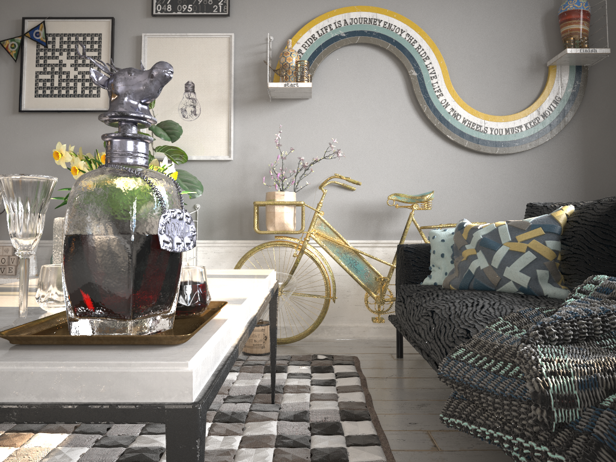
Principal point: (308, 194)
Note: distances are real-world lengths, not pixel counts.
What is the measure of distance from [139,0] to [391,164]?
1916mm

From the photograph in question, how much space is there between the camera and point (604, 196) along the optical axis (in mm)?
3300

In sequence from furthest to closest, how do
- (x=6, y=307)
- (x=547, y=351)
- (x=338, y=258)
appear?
(x=338, y=258) > (x=6, y=307) > (x=547, y=351)

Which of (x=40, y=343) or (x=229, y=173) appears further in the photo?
(x=229, y=173)

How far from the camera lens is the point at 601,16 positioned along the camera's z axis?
133 inches

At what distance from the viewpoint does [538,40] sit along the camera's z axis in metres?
3.37

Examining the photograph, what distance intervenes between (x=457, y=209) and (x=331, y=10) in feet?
4.88

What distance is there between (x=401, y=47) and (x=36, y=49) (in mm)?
2297

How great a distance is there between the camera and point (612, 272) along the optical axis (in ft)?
5.87

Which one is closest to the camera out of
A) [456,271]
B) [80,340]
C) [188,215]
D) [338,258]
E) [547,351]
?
[80,340]

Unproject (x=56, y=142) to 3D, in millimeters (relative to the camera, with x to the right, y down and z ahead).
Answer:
(-1573, -328, 3334)

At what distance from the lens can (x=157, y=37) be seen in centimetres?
336

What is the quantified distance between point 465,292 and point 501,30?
1.99 m

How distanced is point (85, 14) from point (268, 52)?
1192mm

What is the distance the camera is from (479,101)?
334cm

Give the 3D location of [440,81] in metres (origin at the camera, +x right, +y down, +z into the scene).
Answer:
(0.82, -0.70, 3.32)

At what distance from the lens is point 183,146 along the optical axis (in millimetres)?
3308

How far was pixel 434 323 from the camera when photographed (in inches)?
71.9

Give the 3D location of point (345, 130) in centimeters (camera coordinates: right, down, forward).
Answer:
(24, -40, 333)

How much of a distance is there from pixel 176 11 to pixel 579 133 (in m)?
2.64

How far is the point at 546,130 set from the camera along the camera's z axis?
329 centimetres

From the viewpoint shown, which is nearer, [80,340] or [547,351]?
[80,340]

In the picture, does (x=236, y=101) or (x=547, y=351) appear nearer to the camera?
(x=547, y=351)
